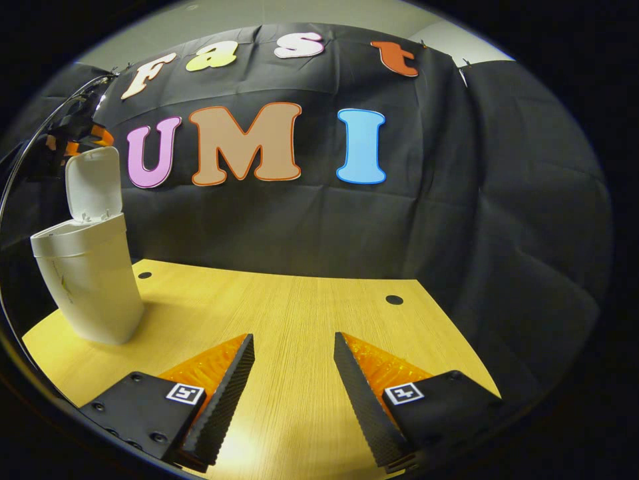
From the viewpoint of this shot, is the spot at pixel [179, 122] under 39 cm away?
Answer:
no
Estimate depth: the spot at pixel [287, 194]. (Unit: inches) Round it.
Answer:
Somewhere near 26 in.
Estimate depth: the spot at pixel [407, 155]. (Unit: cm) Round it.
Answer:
I'd say 64 cm.
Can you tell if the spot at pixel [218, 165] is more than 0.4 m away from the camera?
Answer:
yes
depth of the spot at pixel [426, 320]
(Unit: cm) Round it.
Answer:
Close to 50 cm.
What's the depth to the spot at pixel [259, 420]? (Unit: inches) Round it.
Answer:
8 in from the camera.
